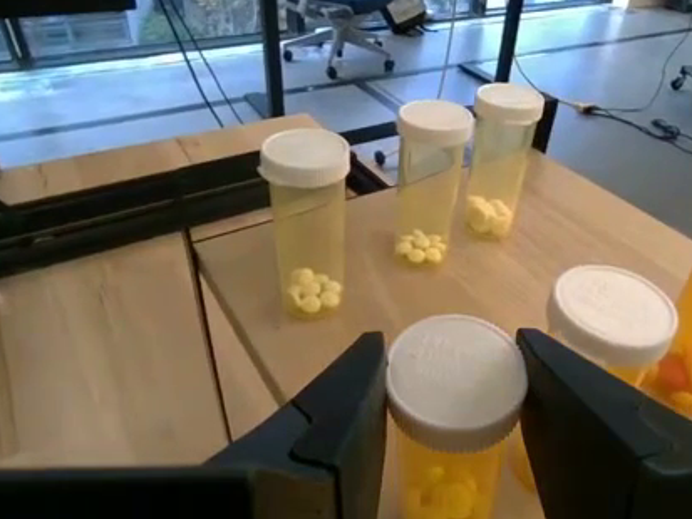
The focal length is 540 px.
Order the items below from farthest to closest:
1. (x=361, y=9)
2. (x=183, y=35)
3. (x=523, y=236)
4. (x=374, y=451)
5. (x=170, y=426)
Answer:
(x=183, y=35) → (x=361, y=9) → (x=170, y=426) → (x=523, y=236) → (x=374, y=451)

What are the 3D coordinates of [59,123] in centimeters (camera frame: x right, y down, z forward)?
(-132.8, -64.0, 267.5)

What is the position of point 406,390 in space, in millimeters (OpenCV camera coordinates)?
(11, 23, 92)

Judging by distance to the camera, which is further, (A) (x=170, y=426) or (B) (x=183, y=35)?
(B) (x=183, y=35)

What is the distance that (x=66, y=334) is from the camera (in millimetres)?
394

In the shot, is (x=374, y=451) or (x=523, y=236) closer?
(x=374, y=451)

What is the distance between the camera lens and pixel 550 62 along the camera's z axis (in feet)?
11.292

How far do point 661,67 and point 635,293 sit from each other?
4.152m

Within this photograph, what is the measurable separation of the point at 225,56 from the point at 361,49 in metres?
0.860

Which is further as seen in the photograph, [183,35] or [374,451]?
[183,35]

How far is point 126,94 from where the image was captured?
2.960m

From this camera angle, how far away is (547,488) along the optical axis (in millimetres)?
82

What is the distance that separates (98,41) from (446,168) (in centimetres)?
378.1

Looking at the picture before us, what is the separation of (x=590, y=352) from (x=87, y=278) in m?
0.418

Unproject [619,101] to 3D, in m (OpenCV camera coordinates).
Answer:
(1.577, -0.916, 2.962)

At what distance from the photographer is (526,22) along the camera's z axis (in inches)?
161.59

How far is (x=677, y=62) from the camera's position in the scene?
137.70 inches

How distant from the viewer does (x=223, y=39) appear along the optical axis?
349.9 centimetres

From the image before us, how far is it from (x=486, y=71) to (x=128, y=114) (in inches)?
80.11

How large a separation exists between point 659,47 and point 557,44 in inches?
32.49

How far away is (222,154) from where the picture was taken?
23.65 inches

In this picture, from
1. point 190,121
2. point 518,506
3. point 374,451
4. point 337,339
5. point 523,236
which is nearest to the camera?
point 374,451

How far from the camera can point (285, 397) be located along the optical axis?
6.63 inches
